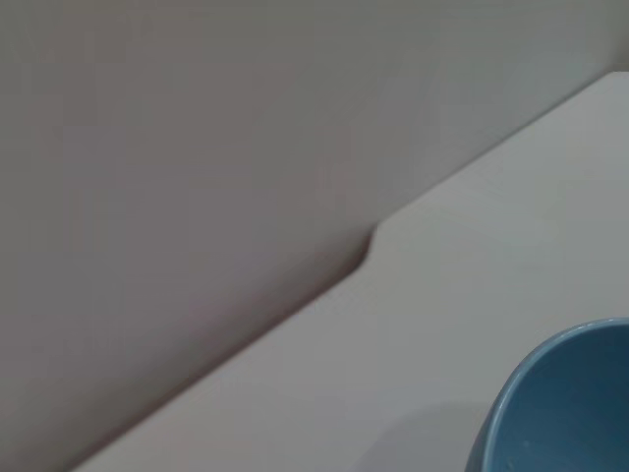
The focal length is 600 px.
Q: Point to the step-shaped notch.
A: (366, 251)
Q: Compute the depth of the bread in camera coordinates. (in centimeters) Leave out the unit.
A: not in view
